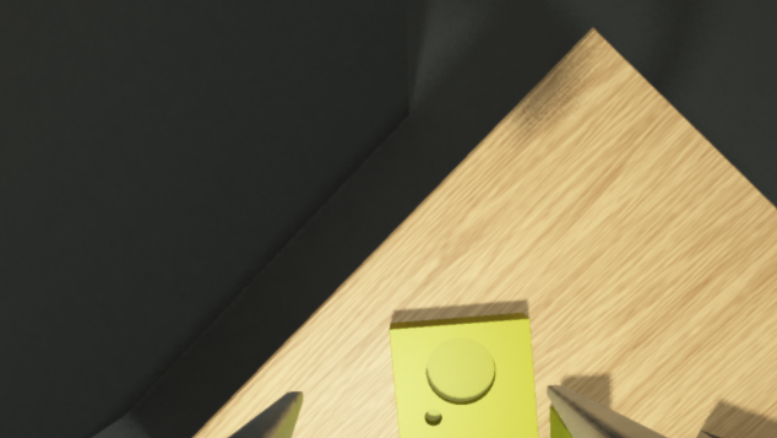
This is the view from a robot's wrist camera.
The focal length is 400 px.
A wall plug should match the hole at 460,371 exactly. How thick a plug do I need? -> 5.5 centimeters.
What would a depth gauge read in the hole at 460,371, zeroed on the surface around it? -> 0.6 centimeters.
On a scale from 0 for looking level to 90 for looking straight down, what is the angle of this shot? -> 87 degrees.
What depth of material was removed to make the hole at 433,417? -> 0.9 centimeters.
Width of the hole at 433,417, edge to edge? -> 1.4 centimeters.
